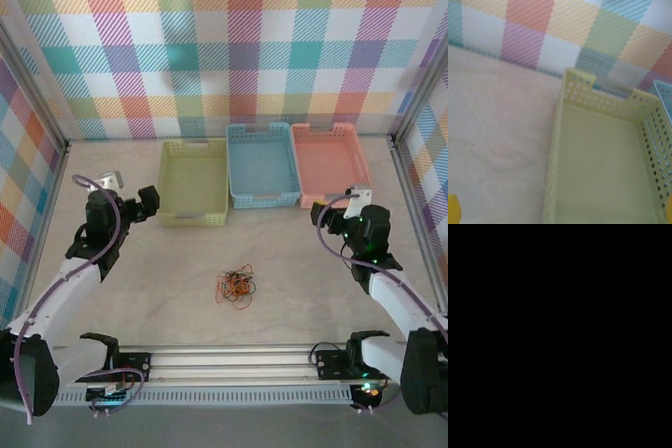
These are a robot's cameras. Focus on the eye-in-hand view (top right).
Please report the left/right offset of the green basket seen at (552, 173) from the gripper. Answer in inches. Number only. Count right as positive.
-0.4

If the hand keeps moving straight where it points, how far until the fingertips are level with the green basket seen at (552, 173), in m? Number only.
0.125

